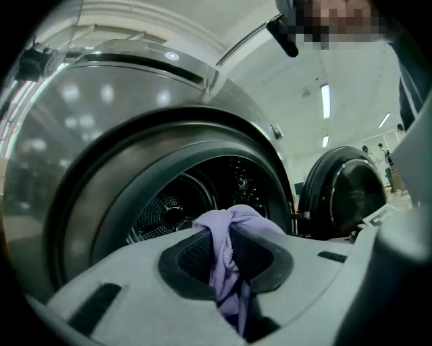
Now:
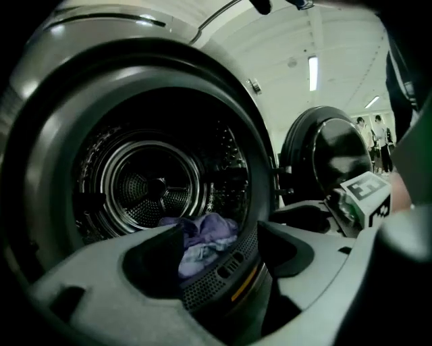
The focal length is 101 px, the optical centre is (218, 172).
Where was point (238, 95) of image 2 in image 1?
[263, 148]
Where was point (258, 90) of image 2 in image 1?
[279, 136]
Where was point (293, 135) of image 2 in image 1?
[312, 180]
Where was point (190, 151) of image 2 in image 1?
[209, 184]
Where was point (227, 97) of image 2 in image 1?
[254, 155]
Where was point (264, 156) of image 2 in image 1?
[285, 203]
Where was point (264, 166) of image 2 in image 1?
[284, 213]
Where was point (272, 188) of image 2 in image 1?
[289, 232]
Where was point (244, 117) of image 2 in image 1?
[267, 170]
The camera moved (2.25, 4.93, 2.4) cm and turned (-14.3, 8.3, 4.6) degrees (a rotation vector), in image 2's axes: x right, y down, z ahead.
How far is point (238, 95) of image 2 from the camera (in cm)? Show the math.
Same point in image 1: (263, 148)
Lens distortion: too large to triangulate
Estimated depth ≈ 18.4 cm
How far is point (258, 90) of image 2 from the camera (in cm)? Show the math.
Same point in image 1: (279, 136)
Lens distortion: too large to triangulate
Estimated depth ≈ 25.6 cm
